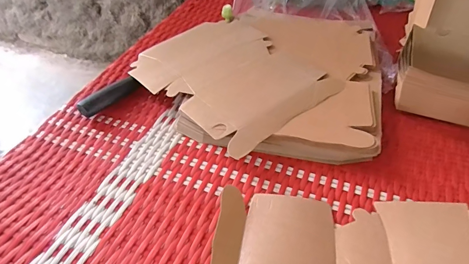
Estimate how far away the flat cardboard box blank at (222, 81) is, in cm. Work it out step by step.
Edges: (129, 72), (343, 87)
True span ≈ 32.1 cm
Span in pixels = sqrt((343 - 129)^2 + (87 - 72)^2) = 215 px
Focal length ≈ 330 px
Depth = focal length * true span / span in pixels = 330 * 32.1 / 215 = 49.3 cm
